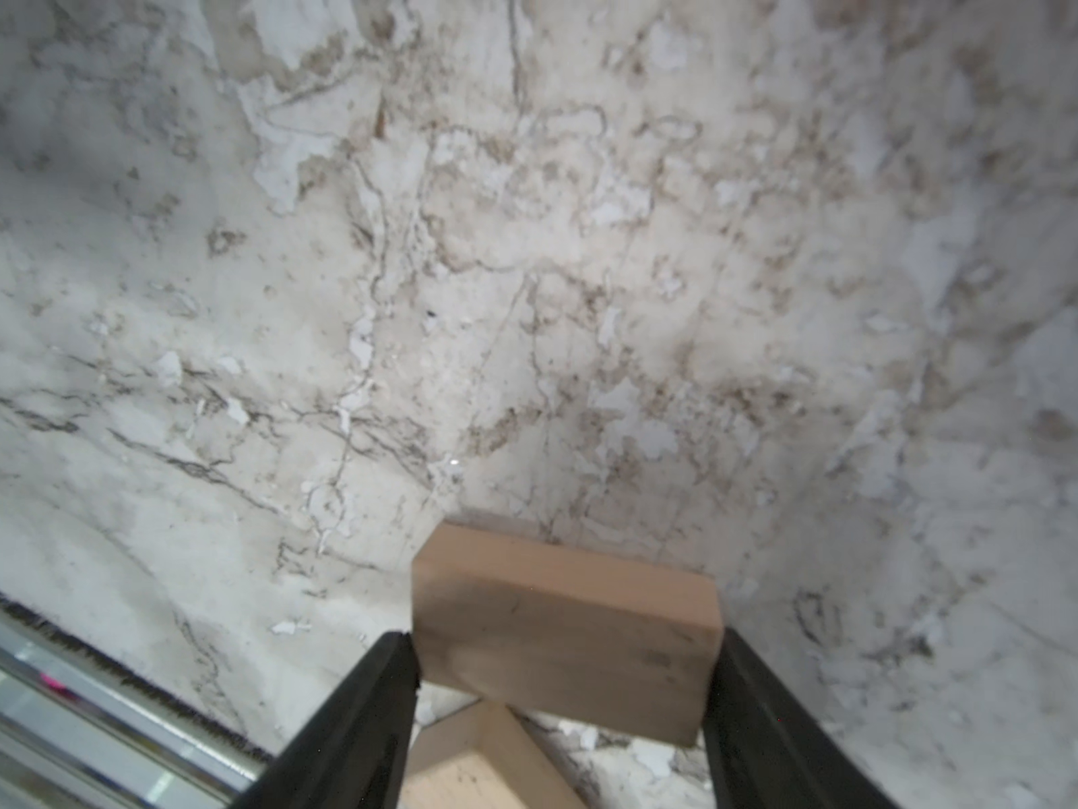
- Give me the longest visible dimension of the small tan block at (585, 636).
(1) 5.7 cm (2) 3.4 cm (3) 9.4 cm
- (1)
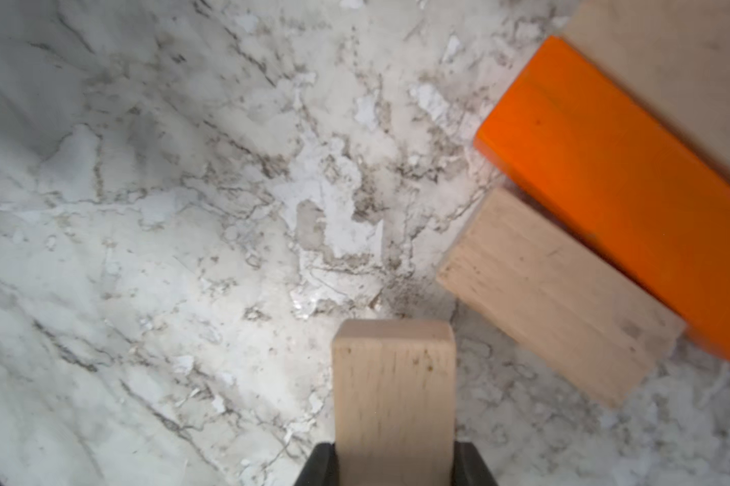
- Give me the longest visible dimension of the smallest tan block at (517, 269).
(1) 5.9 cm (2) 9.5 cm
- (1)
